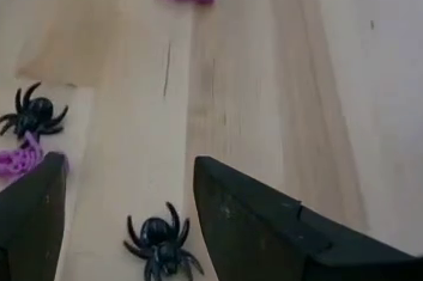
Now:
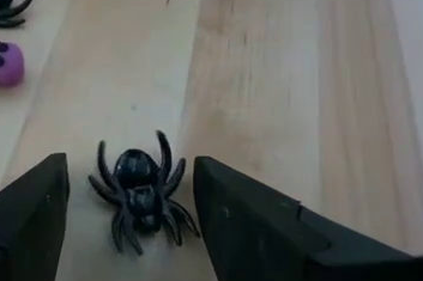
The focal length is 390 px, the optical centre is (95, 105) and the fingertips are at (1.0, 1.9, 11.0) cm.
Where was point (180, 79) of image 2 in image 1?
[179, 159]
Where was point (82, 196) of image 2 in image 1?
[121, 255]
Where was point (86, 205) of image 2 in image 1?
[124, 260]
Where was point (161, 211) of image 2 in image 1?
[177, 259]
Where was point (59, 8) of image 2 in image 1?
[86, 113]
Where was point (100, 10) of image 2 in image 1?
[115, 110]
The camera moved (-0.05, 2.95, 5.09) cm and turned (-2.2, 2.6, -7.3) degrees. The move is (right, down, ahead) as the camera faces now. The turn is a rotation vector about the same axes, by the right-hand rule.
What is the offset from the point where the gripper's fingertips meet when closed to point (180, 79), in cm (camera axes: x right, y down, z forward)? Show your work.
Same point in image 1: (179, 159)
Lens distortion: small
Corrected for the turn = (179, 159) rotated by (2.2, -2.6, 7.3) degrees = (154, 152)
Shift in y = 152 - 79 = 73 px
Pixels from centre = 152 - 105 = 47 px
Depth = (focal length * move down - pixels from centre * move ahead) / shift = (390 * 2.95 - 47 * 5.09) / 73 = (1150.5 - 239.23) / 73 = 911.27 / 73 = 12.5 cm
Right of the camera = (x - centre x) * depth / focal length = (180 - 95) * 12.5 / 390 = 2.7 cm
Down from the camera = (y - centre y) * depth / focal length = (79 - 105) * 12.5 / 390 = -0.8 cm
From the fingertips = (right, down, depth) - fingertips = (2.7, -0.8, 12.5) - (1.0, 1.9, 11.0) = (1.7, -2.7, 1.5) cm
Between the fingers? no
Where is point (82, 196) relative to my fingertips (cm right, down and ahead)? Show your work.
Same point in image 1: (121, 255)
Lens distortion: small
Corrected for the turn = (121, 255) rotated by (2.2, -2.6, 7.3) degrees = (85, 239)
Shift in y = 239 - 196 = 43 px
Pixels from centre = 239 - 105 = 134 px
Depth = (focal length * move down - pixels from centre * move ahead) / shift = (390 * 2.95 - 134 * 5.09) / 43 = (1150.5 - 682.06) / 43 = 468.44 / 43 = 10.9 cm
Right of the camera = (x - centre x) * depth / focal length = (82 - 95) * 10.9 / 390 = -0.4 cm
Down from the camera = (y - centre y) * depth / focal length = (196 - 105) * 10.9 / 390 = 2.5 cm
From the fingertips = (right, down, depth) - fingertips = (-0.4, 2.5, 10.9) - (1.0, 1.9, 11.0) = (-1.4, 0.6, -0.1) cm
Between the fingers? yes
